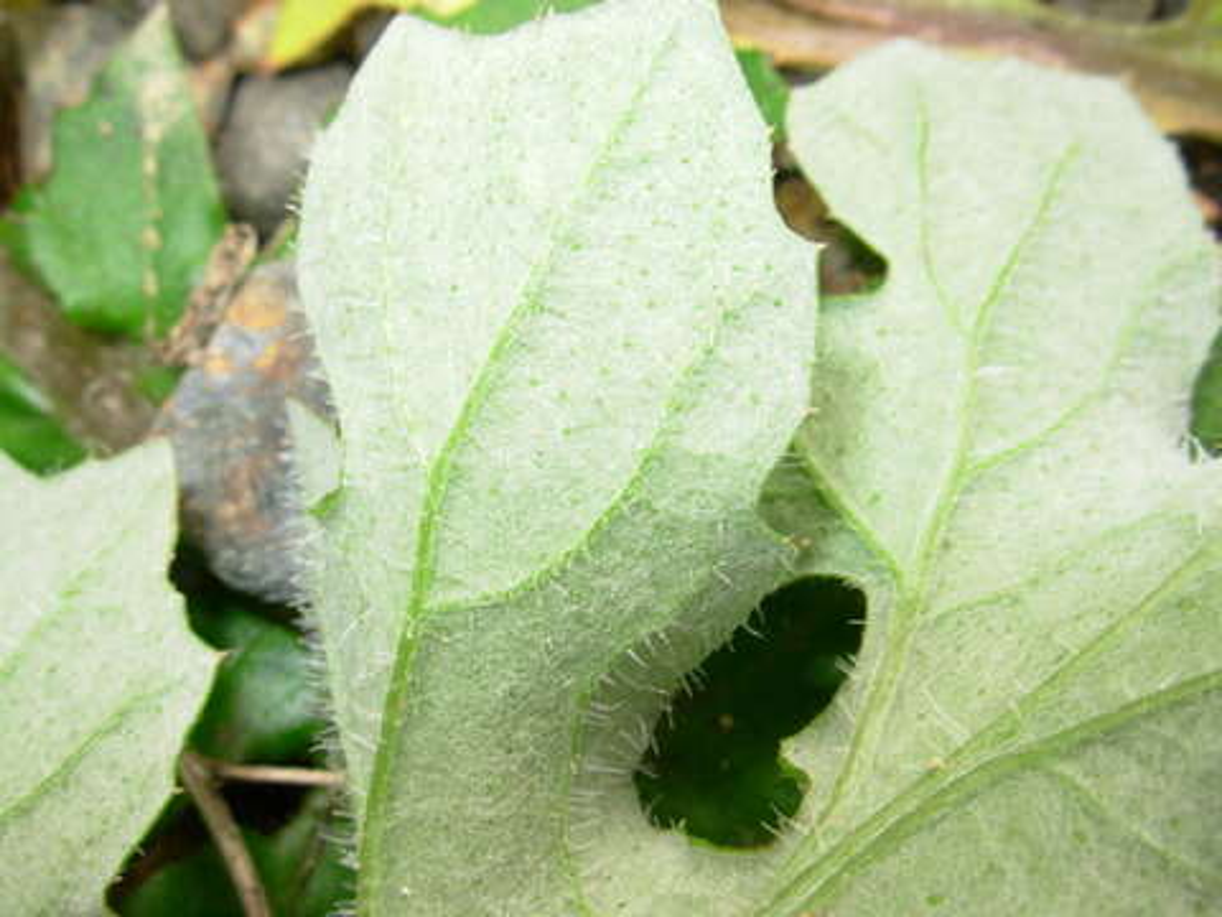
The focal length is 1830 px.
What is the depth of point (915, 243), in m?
0.190
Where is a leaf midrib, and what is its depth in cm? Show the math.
Pixel: (940, 505)
Edge pixels: (795, 857), (1070, 146)
Span in the image = √((1070 - 795)² + (857 - 146)²) = 762 px
True span ≈ 7.4 cm
Distance from the camera = focal length · true span / span in the image = 1830 · 7.4 / 762 = 17.8 cm
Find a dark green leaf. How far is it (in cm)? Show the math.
Pixel: (255, 689)
Edge pixels: (235, 599), (273, 762)
Span in the image = √((273 - 235)² + (762 - 599)²) = 167 px
True span ≈ 1.9 cm
Distance from the camera = focal length · true span / span in the image = 1830 · 1.9 / 167 = 20.8 cm
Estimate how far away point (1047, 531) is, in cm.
17.8
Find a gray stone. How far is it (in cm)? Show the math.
Pixel: (248, 436)
Edge pixels: (238, 587), (258, 268)
Span in the image = √((258 - 238)² + (587 - 268)²) = 320 px
True span ≈ 3.8 cm
Distance from the camera = focal length · true span / span in the image = 1830 · 3.8 / 320 = 21.7 cm
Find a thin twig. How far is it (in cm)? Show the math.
Pixel: (273, 773)
Edge pixels: (197, 757), (342, 780)
Span in the image = √((342 - 197)² + (780 - 757)²) = 147 px
True span ≈ 1.6 cm
Distance from the camera = focal length · true span / span in the image = 1830 · 1.6 / 147 = 19.9 cm
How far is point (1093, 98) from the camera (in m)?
0.198
